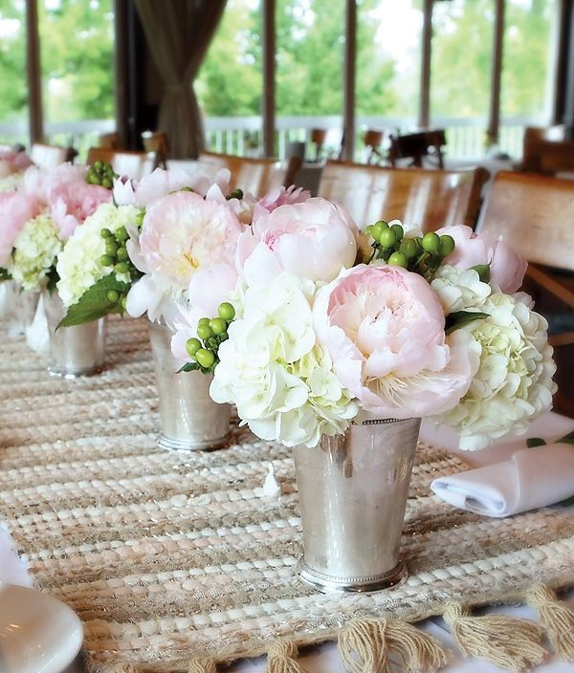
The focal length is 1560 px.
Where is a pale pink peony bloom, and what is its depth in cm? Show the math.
Position in the image: (391, 342)
Endpoints: (336, 279), (451, 407)
Size in the image = sqrt((451 - 336)^2 + (407 - 279)^2) = 172 px
Physical size ≈ 11.6 cm
Distance from the camera = focal length * physical size / size in the image = 1560 * 11.6 / 172 = 105.2 cm
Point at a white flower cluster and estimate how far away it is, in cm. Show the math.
Position in the image: (499, 362)
Endpoints: (474, 272), (507, 433)
Size in the image = sqrt((507 - 474)^2 + (433 - 272)^2) = 164 px
Physical size ≈ 11.6 cm
Distance from the camera = focal length * physical size / size in the image = 1560 * 11.6 / 164 = 110.3 cm
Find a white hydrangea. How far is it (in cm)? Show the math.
Position in the image: (281, 367)
Endpoints: (256, 289), (304, 444)
Size in the image = sqrt((304 - 256)^2 + (444 - 289)^2) = 162 px
Physical size ≈ 11.1 cm
Distance from the camera = focal length * physical size / size in the image = 1560 * 11.1 / 162 = 106.9 cm
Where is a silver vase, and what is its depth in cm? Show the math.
Position in the image: (355, 505)
Endpoints: (340, 589), (372, 421)
Size in the image = sqrt((372 - 340)^2 + (589 - 421)^2) = 171 px
Physical size ≈ 12.9 cm
Distance from the camera = focal length * physical size / size in the image = 1560 * 12.9 / 171 = 117.7 cm
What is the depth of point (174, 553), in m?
1.24
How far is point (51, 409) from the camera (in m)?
1.66
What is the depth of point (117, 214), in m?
1.52
